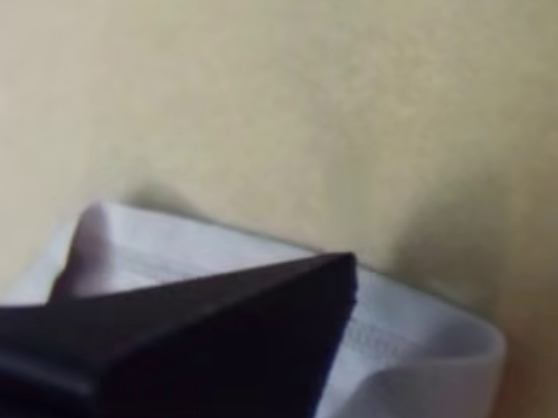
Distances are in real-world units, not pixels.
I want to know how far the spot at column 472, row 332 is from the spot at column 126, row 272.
approx 91 millimeters
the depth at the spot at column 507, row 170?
Maybe 117 millimeters.
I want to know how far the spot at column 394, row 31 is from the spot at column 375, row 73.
Roughly 11 millimeters.
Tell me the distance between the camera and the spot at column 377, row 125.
Close to 132 millimeters.
